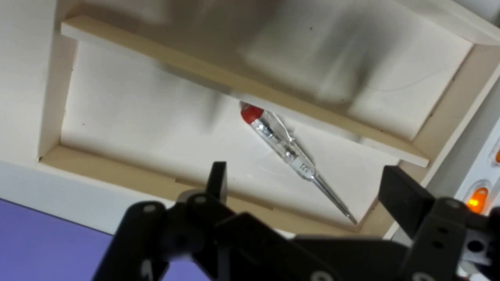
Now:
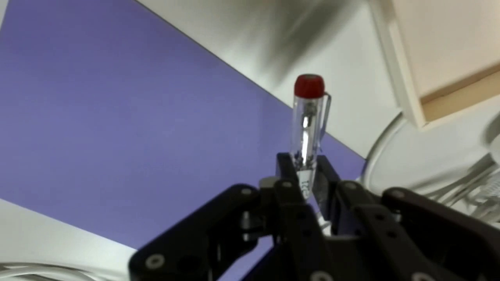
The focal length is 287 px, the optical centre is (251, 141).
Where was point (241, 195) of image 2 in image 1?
on the gripper
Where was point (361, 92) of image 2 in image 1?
hidden
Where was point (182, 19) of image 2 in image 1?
[67, 211]
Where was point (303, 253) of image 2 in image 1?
on the gripper
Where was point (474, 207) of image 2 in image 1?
out of view
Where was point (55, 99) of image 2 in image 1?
out of view
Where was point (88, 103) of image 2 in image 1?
out of view
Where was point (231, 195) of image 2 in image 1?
on the gripper
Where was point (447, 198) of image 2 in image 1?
out of view
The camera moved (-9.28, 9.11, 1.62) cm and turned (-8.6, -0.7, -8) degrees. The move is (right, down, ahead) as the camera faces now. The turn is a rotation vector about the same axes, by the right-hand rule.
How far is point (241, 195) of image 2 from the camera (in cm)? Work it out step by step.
Same point in image 1: it moves with the camera, so can't triangulate
Depth by eye ≈ 11.7 cm
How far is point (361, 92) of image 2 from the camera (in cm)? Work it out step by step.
Same point in image 1: hidden, so can't triangulate
Depth by eye ≈ 25.0 cm
